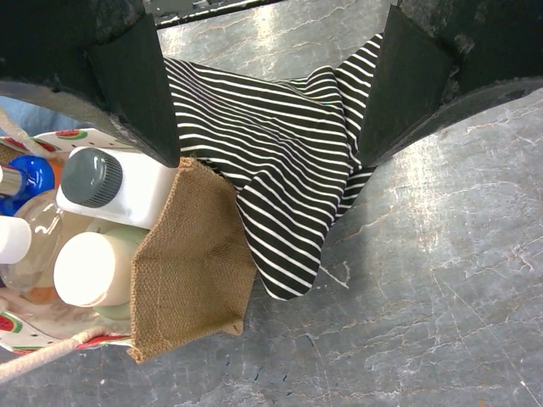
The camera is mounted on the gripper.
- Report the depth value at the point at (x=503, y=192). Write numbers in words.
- Twenty-nine centimetres.
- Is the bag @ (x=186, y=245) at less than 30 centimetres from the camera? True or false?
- True.
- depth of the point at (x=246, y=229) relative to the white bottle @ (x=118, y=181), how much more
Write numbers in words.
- Four centimetres.
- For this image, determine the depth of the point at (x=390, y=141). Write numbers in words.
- Eleven centimetres.
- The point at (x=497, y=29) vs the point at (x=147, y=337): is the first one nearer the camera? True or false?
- True.
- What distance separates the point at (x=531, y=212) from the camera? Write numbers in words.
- Twenty-eight centimetres.
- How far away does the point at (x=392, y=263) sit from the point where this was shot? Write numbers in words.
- Thirty centimetres.
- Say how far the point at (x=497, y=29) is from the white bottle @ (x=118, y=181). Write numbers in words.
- Nineteen centimetres.
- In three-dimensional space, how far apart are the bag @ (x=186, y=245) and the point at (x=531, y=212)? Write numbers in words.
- Twenty-nine centimetres.
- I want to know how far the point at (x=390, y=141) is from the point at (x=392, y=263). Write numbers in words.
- Twenty-two centimetres.
